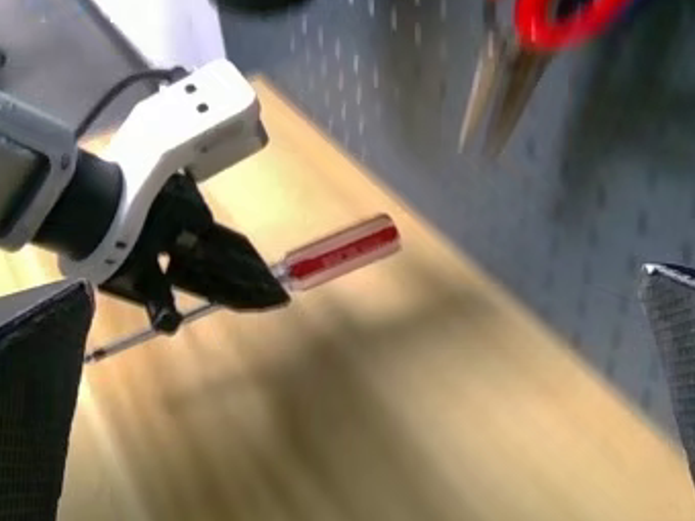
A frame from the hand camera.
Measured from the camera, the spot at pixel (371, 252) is 0.45 metres away.
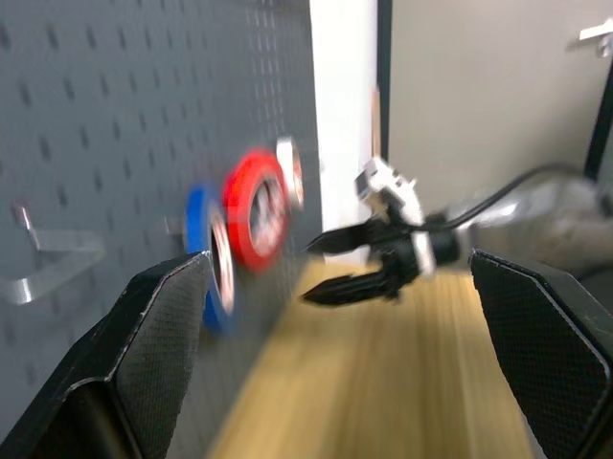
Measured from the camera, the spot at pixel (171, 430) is 0.08 metres away.
